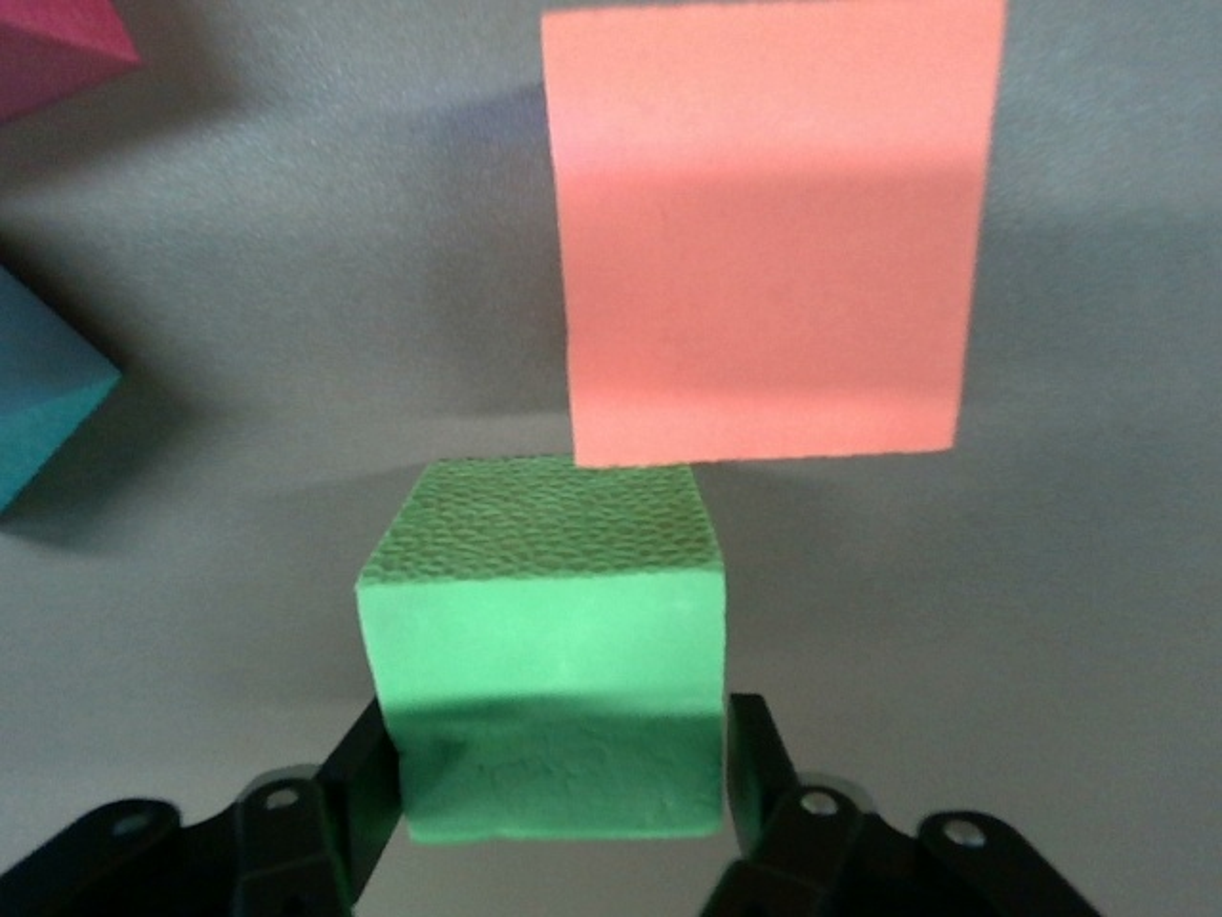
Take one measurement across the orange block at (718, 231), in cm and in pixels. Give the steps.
True span ≈ 5.8 cm
Opposite edges: (560, 239), (980, 220)
Span in the image = sqrt((980 - 560)^2 + (239 - 220)^2) = 420 px
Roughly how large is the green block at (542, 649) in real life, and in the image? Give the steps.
True span ≈ 7.9 cm
Opposite edges: (538, 458), (546, 840)
Span in the image = sqrt((546 - 538)^2 + (840 - 458)^2) = 382 px
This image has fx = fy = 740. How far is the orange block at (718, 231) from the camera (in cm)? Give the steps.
Depth = focal length * true span / span in the image = 740 * 5.8 / 420 = 10.2 cm
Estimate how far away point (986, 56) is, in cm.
9.5
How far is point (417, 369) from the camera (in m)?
0.17
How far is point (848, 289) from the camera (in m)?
0.10
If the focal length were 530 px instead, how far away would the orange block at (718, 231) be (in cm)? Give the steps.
Depth = focal length * true span / span in the image = 530 * 5.8 / 420 = 7.3 cm
